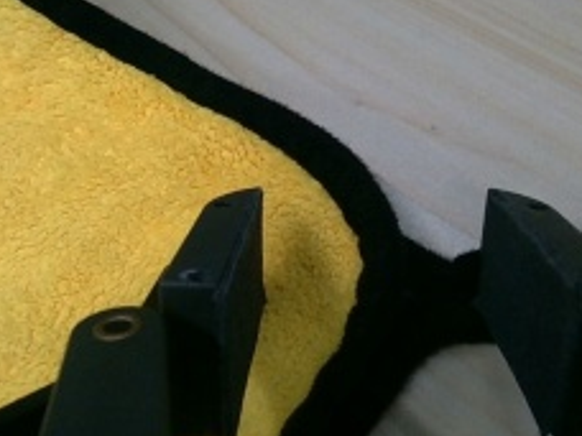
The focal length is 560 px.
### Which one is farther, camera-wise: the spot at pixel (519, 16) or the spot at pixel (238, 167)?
the spot at pixel (519, 16)

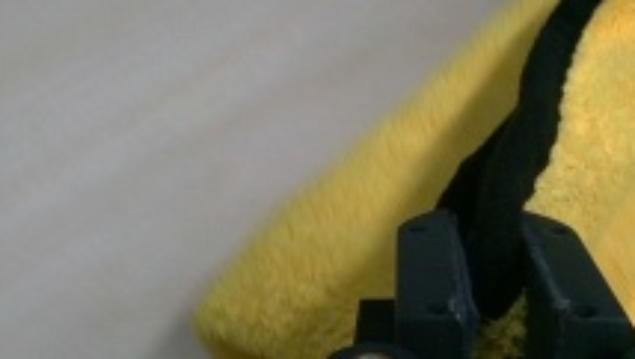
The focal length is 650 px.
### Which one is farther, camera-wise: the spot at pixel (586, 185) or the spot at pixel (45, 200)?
the spot at pixel (45, 200)

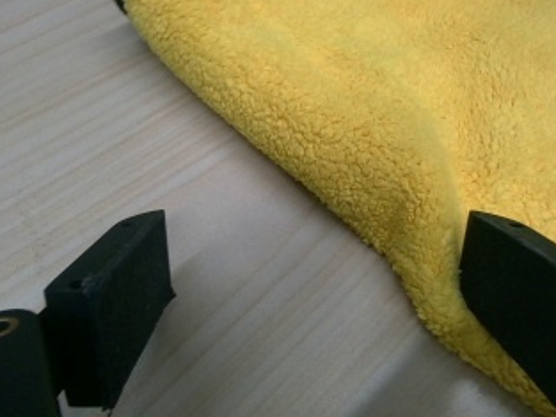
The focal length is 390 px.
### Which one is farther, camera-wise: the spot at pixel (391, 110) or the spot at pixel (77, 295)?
the spot at pixel (391, 110)

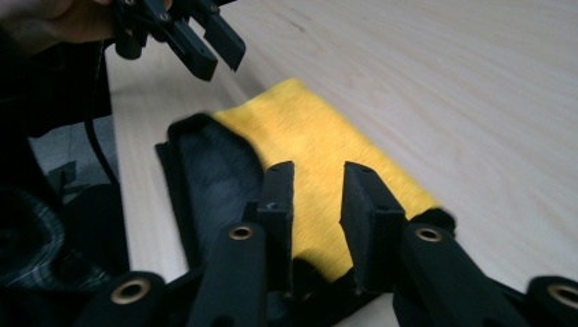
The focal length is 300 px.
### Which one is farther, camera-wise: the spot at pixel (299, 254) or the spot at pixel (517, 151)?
the spot at pixel (517, 151)

